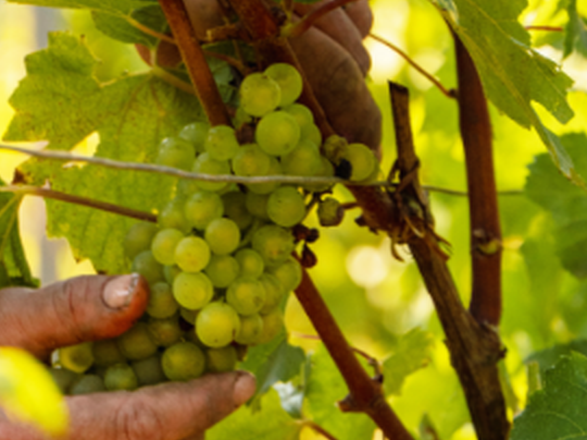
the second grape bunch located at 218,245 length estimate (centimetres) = 11.5
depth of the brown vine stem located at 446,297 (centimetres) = 59.7
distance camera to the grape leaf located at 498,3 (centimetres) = 52.7
